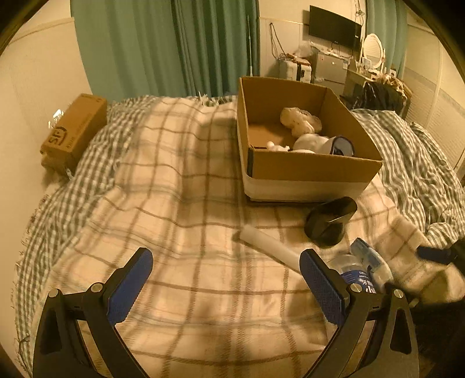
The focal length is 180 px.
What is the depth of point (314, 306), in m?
0.16
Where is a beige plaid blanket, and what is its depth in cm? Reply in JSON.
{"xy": [217, 309], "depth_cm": 16.0}
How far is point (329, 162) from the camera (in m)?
0.17
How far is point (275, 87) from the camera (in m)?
0.29
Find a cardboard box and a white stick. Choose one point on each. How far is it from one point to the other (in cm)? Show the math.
Cardboard box: at (272, 176), depth ≈ 19.7 cm
White stick: at (259, 239), depth ≈ 21.1 cm
Difference in the image plane ≈ 7.5 cm
Depth difference = 21.1 - 19.7 = 1.4 cm
Total distance = √(difference in the image plane² + depth difference²) = √(7.5² + 1.4²) = 7.6 cm
